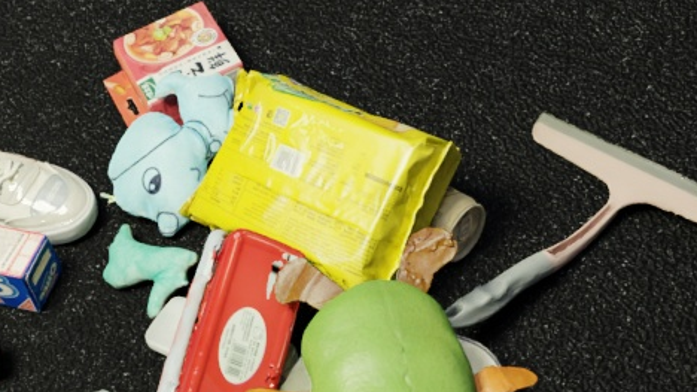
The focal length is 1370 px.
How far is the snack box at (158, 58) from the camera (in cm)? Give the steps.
Opposite edges: (106, 90), (224, 33)
True size ≈ 13.2 cm
Apparent size = √((224 − 106)² + (90 − 33)²) = 131 px
Distance = focal length × true size ÷ apparent size = 1370 × 13.2 ÷ 131 = 138.0 cm
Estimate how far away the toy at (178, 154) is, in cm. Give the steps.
Opposite edges: (231, 77), (160, 232)
True size ≈ 16.2 cm
Apparent size = √((231 − 160)² + (232 − 77)²) = 170 px
Distance = focal length × true size ÷ apparent size = 1370 × 16.2 ÷ 170 = 130.6 cm
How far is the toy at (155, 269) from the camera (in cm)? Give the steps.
Opposite edges: (108, 247), (187, 283)
True size ≈ 8.0 cm
Apparent size = √((187 − 108)² + (283 − 247)²) = 87 px
Distance = focal length × true size ÷ apparent size = 1370 × 8.0 ÷ 87 = 126.0 cm
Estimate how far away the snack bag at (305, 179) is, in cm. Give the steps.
Opposite edges: (224, 141), (431, 223)
True size ≈ 19.4 cm
Apparent size = √((431 − 224)² + (223 − 141)²) = 223 px
Distance = focal length × true size ÷ apparent size = 1370 × 19.4 ÷ 223 = 119.2 cm
